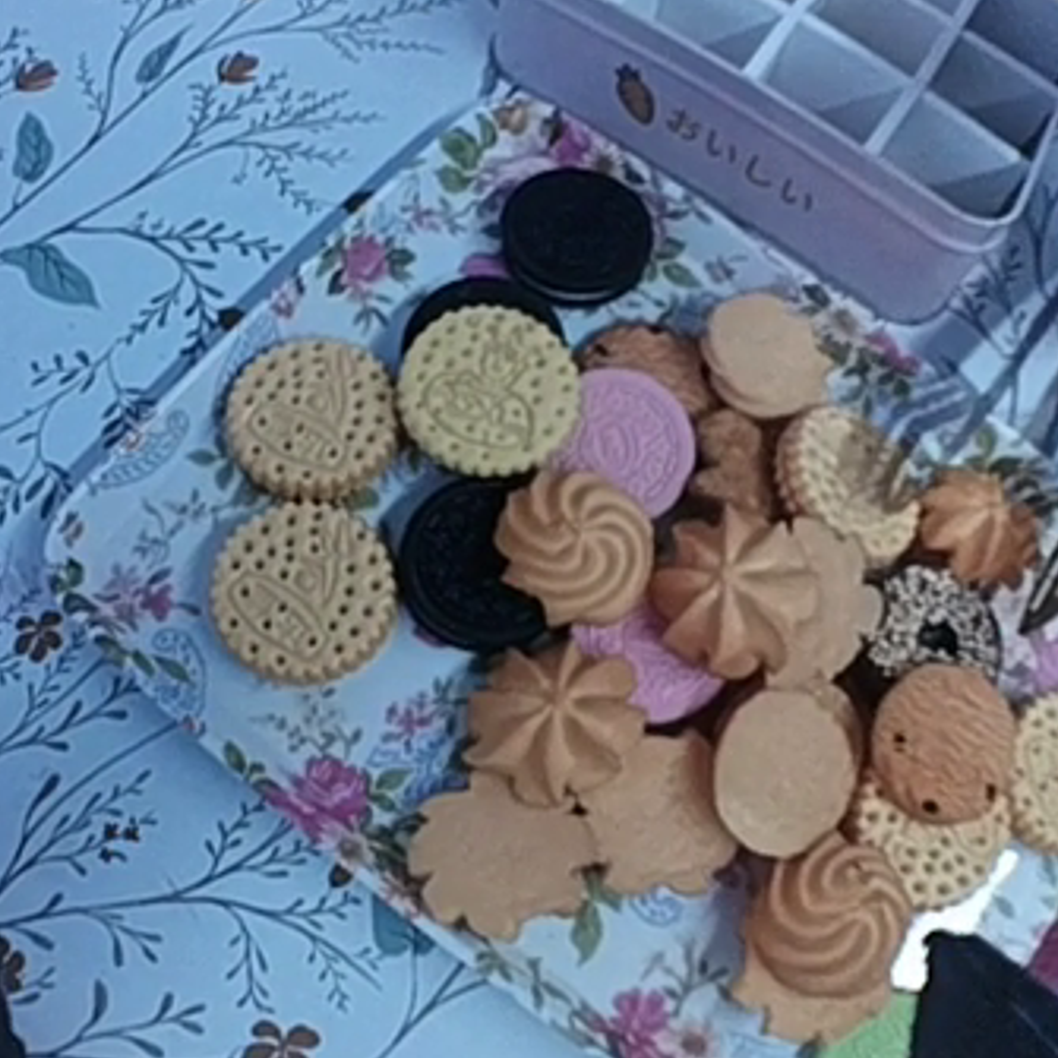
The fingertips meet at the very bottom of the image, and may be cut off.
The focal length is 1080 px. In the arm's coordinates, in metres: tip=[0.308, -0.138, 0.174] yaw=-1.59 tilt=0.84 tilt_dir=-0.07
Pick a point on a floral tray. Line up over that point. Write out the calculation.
Floral tray: at (626, 974)
Going straight down, the gripper lands at: (423, 939)
Gap right in the image ≈ 0.050 m
Gap up in the image ≈ -0.010 m
Image right, in the arm's axes = (cos(yaw), sin(yaw)) = (cos(-1.59), sin(-1.59)) = (-0.019, -1.000)
Image up, in the arm's axes = (-sin(yaw), cos(yaw)) = (1.000, -0.019)
Move = gap right × image right + gap up × image up = 0.050 × (-0.019, -1.000) + (-0.010) × (1.000, -0.019) = (-0.011, -0.050) m
New position = tip + move = (0.308, -0.138) + (-0.011, -0.050) = (0.297, -0.188) m
Length of the move = √((-0.011)² + (-0.050)²) = 0.051 m
Lined up already (within 0.02 m)? 0.051 ≥ 0.02, so no
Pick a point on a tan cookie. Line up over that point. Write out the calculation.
Tan cookie: at (301, 595)
Going straight down, the gripper lands at: (423, 939)
Gap right in the image ≈ -0.032 m
Gap up in the image ≈ 0.084 m
Image right, in the arm's axes = (cos(yaw), sin(yaw)) = (cos(-1.59), sin(-1.59)) = (-0.019, -1.000)
Image up, in the arm's axes = (-sin(yaw), cos(yaw)) = (1.000, -0.019)
Move = gap right × image right + gap up × image up = -0.032 × (-0.019, -1.000) + 0.084 × (1.000, -0.019) = (0.085, 0.030) m
New position = tip + move = (0.308, -0.138) + (0.085, 0.030) = (0.393, -0.108) m
Length of the move = √(0.085² + 0.030²) = 0.090 m
Lined up already (within 0.02 m)? 0.090 ≥ 0.02, so no
